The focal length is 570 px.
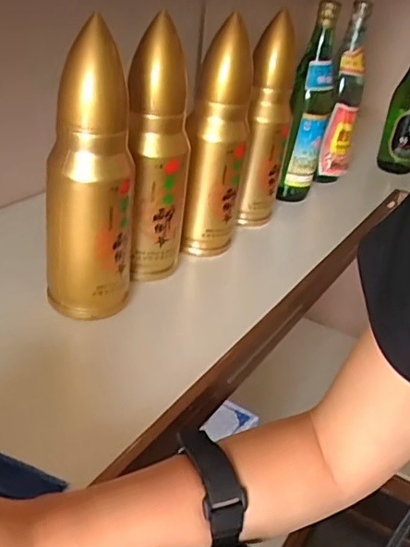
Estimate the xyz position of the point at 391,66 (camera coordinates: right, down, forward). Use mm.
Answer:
(434, -478, 1330)

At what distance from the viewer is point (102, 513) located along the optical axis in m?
0.314

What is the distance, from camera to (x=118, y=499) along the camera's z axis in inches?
12.70

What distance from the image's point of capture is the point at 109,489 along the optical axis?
330mm

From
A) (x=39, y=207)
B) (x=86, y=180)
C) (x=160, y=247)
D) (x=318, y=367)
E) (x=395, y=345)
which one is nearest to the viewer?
(x=395, y=345)

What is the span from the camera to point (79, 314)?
0.525m

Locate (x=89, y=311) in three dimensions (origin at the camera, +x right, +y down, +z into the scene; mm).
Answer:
(-106, 35, 523)

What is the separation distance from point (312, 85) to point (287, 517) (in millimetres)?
556

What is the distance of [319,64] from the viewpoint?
0.733 metres

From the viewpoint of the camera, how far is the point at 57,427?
0.794 meters

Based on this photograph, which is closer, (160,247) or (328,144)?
(160,247)

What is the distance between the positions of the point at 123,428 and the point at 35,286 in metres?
0.260

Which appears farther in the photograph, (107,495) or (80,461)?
(80,461)

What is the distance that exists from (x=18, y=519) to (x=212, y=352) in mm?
635

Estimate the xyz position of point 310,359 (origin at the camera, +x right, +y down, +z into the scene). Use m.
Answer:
(0.247, 0.201, 1.307)

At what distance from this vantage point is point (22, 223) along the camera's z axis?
692 mm

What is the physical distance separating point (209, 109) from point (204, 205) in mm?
99

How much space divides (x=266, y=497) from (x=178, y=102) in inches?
15.26

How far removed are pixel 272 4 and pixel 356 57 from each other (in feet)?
1.367

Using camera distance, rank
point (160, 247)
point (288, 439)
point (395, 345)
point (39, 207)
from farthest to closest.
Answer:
1. point (39, 207)
2. point (160, 247)
3. point (288, 439)
4. point (395, 345)

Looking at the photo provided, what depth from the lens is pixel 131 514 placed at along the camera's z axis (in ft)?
1.047

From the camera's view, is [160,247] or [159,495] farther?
[160,247]

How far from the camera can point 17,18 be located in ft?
2.361
